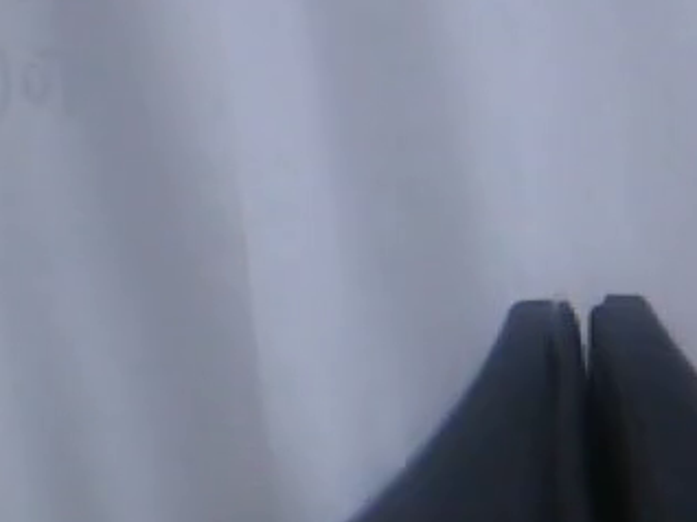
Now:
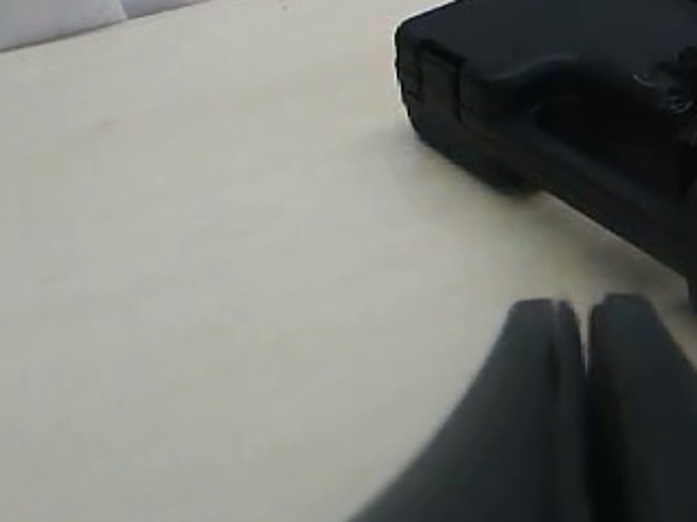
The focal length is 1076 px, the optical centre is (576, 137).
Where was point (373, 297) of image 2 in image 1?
out of view
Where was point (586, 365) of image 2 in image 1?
on the gripper
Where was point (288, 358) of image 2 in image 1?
out of view
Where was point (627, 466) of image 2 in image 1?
on the gripper
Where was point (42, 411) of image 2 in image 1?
out of view
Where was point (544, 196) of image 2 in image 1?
out of view
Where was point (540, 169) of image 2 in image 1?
out of view
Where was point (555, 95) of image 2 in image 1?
out of view
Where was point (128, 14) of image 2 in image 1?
out of view
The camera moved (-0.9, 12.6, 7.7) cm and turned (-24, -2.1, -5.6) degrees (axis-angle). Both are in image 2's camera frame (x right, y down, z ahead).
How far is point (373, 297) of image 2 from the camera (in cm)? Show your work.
Match in image 1: out of view, so can't triangulate
Depth ~ 41.7 cm
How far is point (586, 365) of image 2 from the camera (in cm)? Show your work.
Match in image 1: it moves with the camera, so can't triangulate
Depth ~ 10.3 cm
